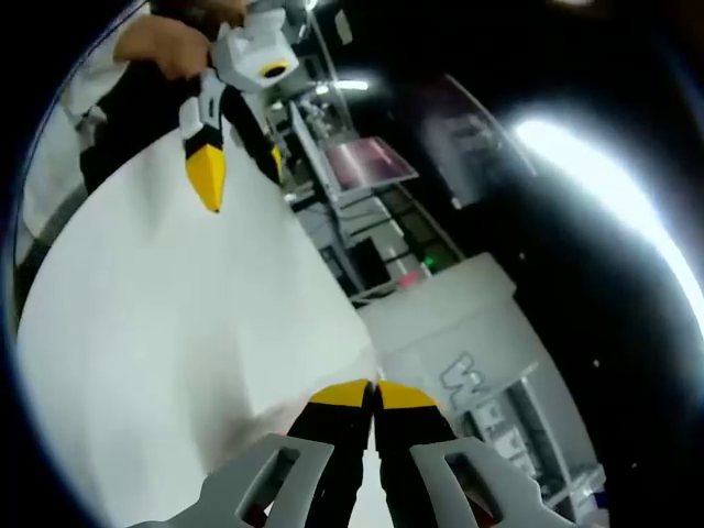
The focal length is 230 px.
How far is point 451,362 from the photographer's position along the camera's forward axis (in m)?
2.60

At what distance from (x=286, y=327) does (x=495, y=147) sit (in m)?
0.81

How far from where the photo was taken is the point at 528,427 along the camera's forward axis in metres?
1.70

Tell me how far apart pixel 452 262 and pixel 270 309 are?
3935mm

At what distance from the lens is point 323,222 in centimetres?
246.8

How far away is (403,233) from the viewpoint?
14.444ft

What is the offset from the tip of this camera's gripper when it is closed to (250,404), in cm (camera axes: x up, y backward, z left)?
(-5.5, -2.9, 11.0)

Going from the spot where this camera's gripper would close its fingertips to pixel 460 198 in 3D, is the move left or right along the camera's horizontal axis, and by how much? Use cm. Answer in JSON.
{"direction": "right", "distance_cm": 25.6}

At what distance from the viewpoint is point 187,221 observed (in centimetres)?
16.8

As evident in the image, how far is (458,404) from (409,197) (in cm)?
404.0

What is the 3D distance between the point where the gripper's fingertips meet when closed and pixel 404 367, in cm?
282.3

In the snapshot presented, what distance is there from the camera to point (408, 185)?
4.82 metres

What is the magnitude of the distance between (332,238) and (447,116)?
73.17 inches

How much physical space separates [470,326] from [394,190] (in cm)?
350.6

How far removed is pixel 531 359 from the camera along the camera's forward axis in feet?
7.63

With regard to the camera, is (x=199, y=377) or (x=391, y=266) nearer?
(x=199, y=377)

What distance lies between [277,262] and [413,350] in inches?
105.80

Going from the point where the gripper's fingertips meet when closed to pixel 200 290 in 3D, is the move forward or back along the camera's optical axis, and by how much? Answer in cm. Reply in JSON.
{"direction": "forward", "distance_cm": 3.4}

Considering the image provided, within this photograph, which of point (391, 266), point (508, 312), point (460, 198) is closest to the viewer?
point (460, 198)

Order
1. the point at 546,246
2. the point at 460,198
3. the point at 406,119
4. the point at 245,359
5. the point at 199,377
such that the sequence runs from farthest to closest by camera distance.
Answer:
the point at 546,246 > the point at 406,119 > the point at 460,198 > the point at 245,359 > the point at 199,377

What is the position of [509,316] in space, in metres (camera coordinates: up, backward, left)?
(-0.578, -2.705, -1.940)

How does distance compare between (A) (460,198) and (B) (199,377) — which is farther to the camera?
(A) (460,198)

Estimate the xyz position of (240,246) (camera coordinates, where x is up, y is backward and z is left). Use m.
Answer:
(0.035, -0.267, 0.163)

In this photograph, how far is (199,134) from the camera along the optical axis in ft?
0.40

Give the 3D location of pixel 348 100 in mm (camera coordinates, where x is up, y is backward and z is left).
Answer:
(4138, -4430, 449)

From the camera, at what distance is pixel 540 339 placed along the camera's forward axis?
2.42 meters

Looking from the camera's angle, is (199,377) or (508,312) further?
(508,312)
